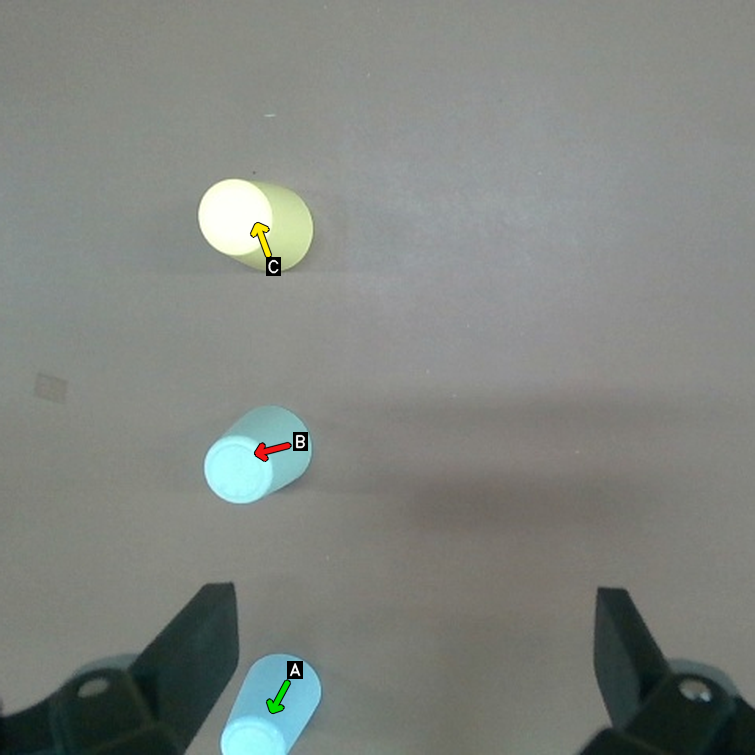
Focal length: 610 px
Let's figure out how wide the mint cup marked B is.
67 millimetres
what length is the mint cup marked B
97 millimetres
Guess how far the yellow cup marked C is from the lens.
443 millimetres
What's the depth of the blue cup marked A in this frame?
504 millimetres
